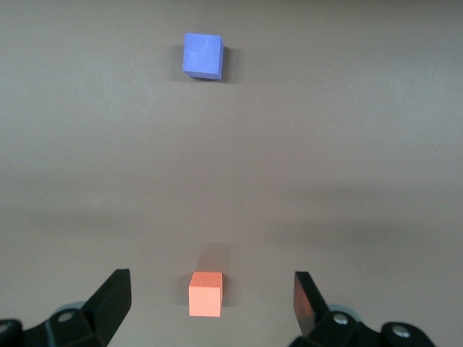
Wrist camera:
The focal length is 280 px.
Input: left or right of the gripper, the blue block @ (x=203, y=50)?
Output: Left
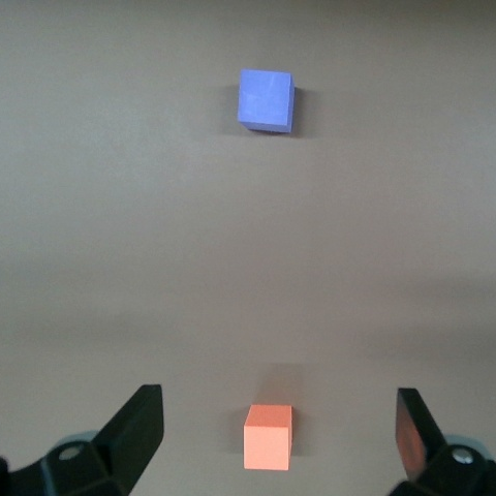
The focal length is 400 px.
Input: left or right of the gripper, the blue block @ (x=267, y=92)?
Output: Left
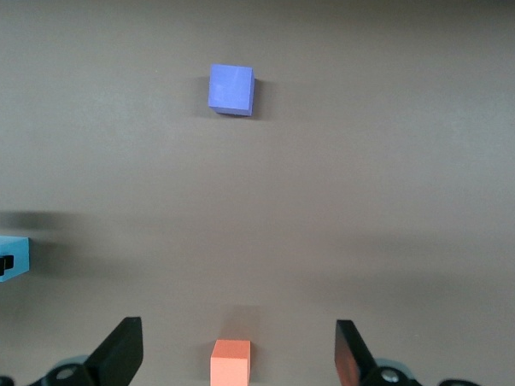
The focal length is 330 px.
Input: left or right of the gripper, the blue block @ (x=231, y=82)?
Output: Left
